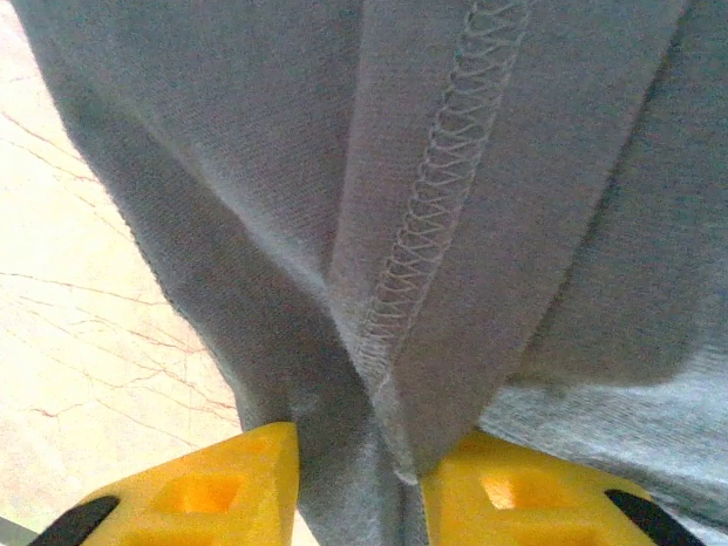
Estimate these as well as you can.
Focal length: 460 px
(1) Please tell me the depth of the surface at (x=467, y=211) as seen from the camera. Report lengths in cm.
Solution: 7 centimetres
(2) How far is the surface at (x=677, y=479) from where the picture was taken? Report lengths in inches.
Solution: 4 inches
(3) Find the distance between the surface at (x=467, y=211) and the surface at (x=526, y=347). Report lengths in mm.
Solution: 27 millimetres
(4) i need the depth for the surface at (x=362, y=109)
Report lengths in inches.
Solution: 3 inches
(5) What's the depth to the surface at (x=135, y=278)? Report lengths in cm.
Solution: 10 centimetres
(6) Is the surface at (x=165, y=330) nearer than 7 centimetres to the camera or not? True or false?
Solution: false
